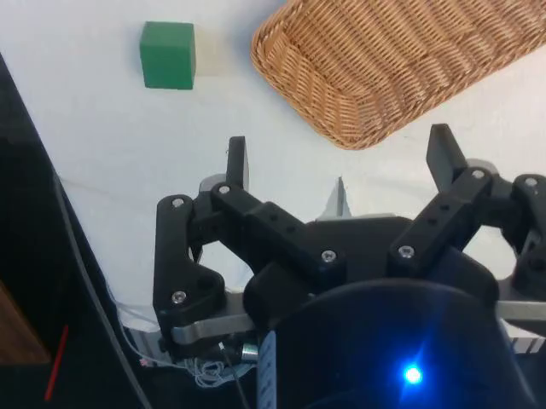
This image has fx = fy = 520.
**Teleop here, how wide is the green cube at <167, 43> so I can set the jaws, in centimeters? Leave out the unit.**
5.3

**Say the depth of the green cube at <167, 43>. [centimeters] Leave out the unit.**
51.5

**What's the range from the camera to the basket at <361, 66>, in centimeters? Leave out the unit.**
56.8

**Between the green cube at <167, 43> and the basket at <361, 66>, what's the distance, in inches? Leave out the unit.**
8.1

